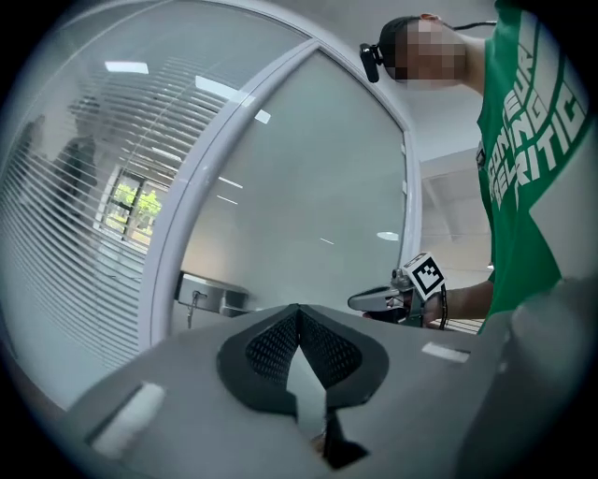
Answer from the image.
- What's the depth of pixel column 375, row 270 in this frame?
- 534 millimeters
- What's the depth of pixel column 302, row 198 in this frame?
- 379 millimeters
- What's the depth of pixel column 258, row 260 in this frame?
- 324 millimeters
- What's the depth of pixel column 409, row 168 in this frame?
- 713 millimeters
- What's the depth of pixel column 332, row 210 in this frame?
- 428 millimeters
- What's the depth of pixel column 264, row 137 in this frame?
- 327 millimeters
